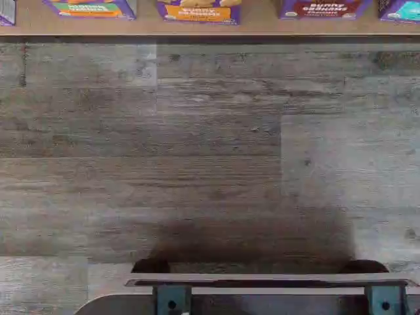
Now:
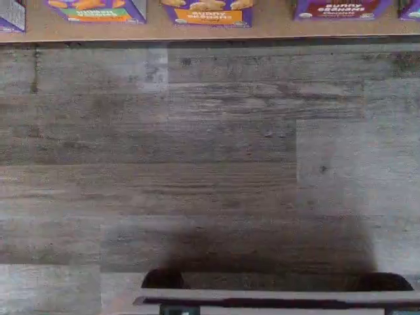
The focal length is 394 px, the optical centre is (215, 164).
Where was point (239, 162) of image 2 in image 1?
[226, 155]
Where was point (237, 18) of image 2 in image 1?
[225, 15]
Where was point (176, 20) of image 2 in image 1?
[166, 16]
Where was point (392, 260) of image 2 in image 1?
[372, 250]
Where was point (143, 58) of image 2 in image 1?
[132, 54]
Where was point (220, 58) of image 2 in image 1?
[209, 54]
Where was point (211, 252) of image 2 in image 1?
[198, 244]
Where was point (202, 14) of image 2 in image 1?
[192, 11]
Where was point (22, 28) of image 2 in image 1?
[12, 21]
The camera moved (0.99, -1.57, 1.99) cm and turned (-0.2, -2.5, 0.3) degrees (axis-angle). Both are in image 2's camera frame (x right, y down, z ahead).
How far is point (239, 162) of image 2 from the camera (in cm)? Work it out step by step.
Same point in image 1: (226, 155)
Lens distortion: small
With the camera's turn undone = (226, 155) rotated by (0.2, 2.5, -0.3) degrees = (243, 153)
Shift in y = 153 − 162 = -9 px, too small to triangulate
Depth by eye ≈ 76.7 cm
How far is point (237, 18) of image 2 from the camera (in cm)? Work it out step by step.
Same point in image 1: (225, 15)
Lens distortion: small
With the camera's turn undone = (225, 15) rotated by (0.2, 2.5, -0.3) degrees = (241, 13)
Shift in y = 13 − 18 = -5 px, too small to triangulate
Depth by eye ≈ 64.4 cm
